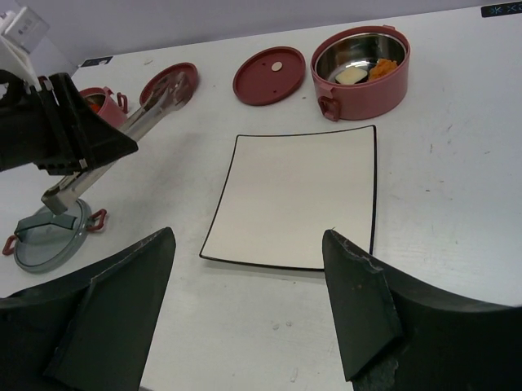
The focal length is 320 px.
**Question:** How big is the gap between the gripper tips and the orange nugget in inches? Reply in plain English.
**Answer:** approx 17.3 inches

